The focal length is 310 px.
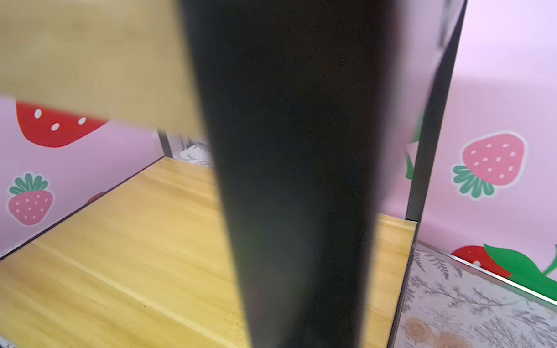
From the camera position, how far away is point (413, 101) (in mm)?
61

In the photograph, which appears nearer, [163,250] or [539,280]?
[163,250]

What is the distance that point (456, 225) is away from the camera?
1.406 feet

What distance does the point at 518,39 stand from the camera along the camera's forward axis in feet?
0.977

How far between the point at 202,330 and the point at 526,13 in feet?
1.337

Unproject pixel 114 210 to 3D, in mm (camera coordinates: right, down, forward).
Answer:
(-208, 44, 415)

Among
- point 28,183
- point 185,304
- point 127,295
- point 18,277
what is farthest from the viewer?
point 28,183

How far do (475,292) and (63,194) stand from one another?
1.825ft

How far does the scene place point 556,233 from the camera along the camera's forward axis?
34.8 cm

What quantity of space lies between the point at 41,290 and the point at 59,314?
0.042 m

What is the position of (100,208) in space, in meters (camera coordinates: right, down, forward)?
(-0.230, 0.042, 0.424)

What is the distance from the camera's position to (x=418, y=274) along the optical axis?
375mm

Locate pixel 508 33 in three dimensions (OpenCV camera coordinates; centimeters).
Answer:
(24.1, -13.7, 30.2)

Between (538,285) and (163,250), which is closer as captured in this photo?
(163,250)

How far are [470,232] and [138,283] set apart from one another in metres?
0.428

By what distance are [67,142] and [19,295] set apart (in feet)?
0.651

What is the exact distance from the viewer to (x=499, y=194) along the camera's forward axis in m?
0.379

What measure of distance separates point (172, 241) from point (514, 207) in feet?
1.374

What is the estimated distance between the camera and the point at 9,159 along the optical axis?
0.425 m

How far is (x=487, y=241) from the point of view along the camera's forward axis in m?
0.415

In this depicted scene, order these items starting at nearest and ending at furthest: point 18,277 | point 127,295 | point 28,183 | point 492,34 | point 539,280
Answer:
point 127,295 → point 492,34 → point 18,277 → point 539,280 → point 28,183

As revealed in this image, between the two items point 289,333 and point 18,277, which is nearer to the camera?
point 289,333

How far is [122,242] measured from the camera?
349 millimetres
